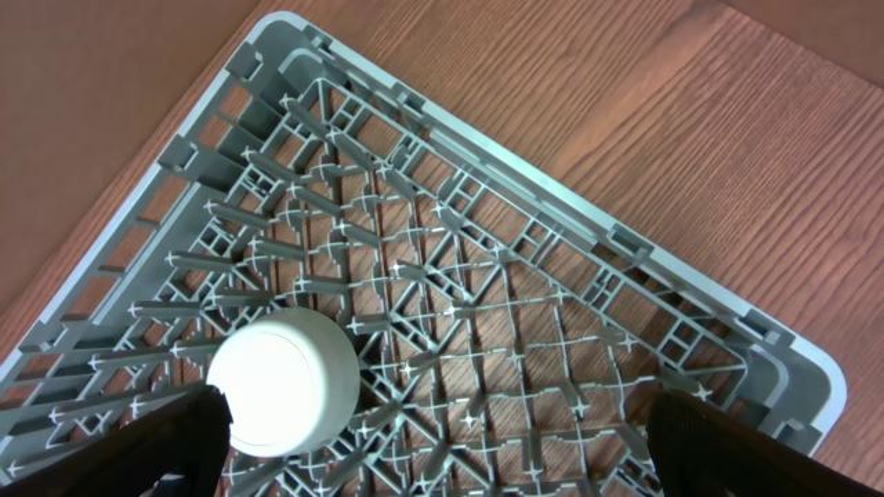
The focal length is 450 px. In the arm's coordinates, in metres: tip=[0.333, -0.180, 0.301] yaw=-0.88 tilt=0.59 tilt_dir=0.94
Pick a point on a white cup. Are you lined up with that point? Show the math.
White cup: at (283, 370)
Where the gripper would land: (494, 335)
Gap right in the image: about -0.148 m
Gap up in the image: about -0.024 m
Image right, in the arm's axes = (cos(yaw), sin(yaw)) = (cos(-0.88), sin(-0.88)) = (0.637, -0.771)
Image up, in the arm's axes = (-sin(yaw), cos(yaw)) = (0.771, 0.637)
Move = gap right * image right + gap up * image up = -0.148 * (0.637, -0.771) + (-0.024) * (0.771, 0.637) = (-0.113, 0.099) m
New position = tip + move = (0.333, -0.180) + (-0.113, 0.099) = (0.220, -0.081) m
Distance to move = sqrt((-0.113)^2 + 0.099^2) = 0.150 m
Lined up (within 0.02 m)? 0.150 >= 0.02, so no
